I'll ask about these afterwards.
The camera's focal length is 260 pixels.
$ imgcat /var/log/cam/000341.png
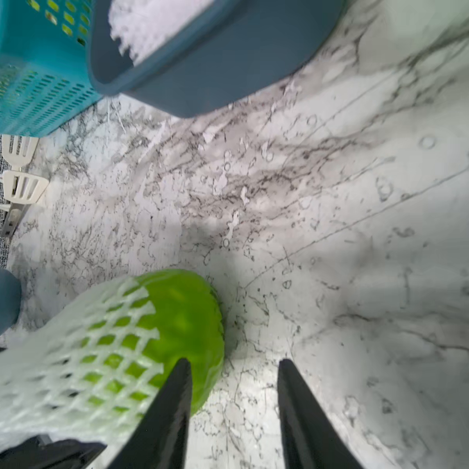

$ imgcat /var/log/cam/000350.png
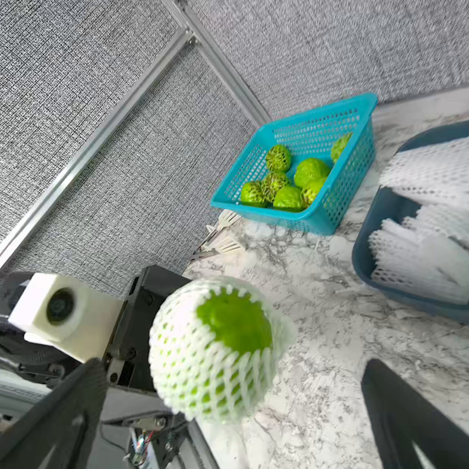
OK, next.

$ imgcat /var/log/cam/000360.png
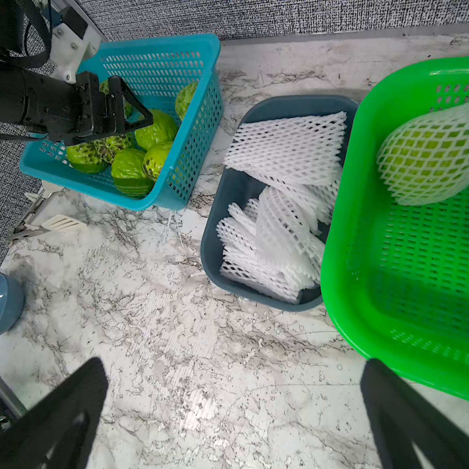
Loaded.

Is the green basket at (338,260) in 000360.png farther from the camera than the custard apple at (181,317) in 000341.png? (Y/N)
Y
